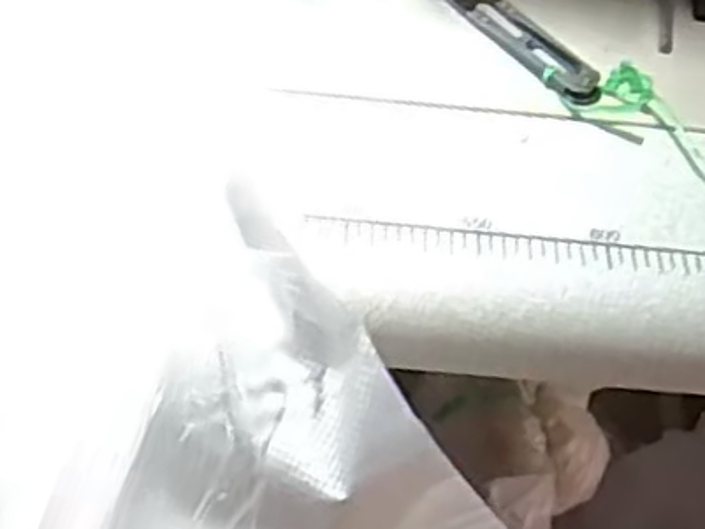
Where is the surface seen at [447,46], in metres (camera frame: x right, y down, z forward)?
(0.042, -0.096, 0.456)

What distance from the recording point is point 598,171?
1.372 ft

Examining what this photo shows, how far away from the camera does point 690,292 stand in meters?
0.39

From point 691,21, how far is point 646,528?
0.39m

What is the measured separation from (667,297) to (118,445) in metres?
0.20

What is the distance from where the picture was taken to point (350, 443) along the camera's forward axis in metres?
0.32

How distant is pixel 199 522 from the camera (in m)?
0.32

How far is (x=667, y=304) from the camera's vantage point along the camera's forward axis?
0.39 meters

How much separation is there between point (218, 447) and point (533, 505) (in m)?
0.24

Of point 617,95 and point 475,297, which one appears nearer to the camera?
point 475,297

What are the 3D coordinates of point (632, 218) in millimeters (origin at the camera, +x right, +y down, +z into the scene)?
(108, -18, 405)

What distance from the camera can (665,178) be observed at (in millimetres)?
420

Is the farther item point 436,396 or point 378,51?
point 436,396

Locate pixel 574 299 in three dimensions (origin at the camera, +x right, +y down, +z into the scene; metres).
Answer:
(0.081, 0.013, 0.384)

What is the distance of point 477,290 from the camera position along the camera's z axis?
38.2 cm

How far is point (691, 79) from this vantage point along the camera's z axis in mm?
453

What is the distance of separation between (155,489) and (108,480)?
16 millimetres

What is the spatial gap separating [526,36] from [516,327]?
144mm

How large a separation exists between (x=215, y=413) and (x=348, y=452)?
0.05 metres

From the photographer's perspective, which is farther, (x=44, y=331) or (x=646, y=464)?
(x=646, y=464)

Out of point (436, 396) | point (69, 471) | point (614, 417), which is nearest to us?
point (69, 471)

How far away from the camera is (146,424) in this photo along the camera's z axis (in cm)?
32.4

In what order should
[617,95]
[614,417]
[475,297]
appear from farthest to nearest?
[614,417] > [617,95] > [475,297]
